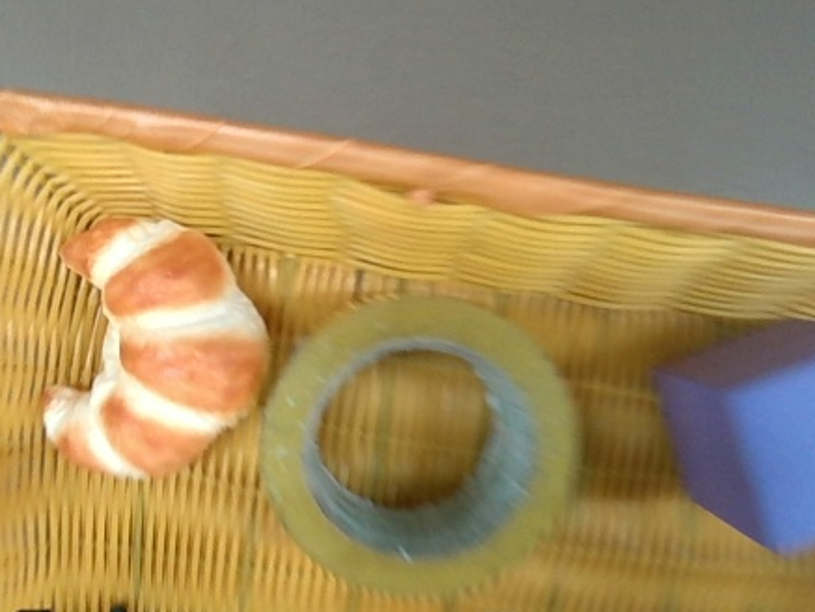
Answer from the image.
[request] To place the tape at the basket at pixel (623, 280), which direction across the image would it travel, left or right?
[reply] Right
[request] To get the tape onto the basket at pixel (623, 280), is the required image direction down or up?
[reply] Up
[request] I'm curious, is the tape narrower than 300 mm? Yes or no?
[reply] Yes
